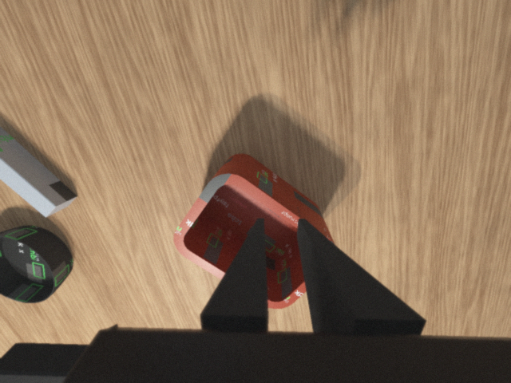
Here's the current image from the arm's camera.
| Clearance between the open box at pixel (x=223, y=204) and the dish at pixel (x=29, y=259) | 19cm |
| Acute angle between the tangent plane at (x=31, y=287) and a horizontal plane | 80 deg |
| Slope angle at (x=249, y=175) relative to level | 90 deg |
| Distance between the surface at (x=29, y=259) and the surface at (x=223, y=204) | 29cm |
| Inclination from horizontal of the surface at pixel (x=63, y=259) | 79 deg |
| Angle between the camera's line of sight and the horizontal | 69 deg |
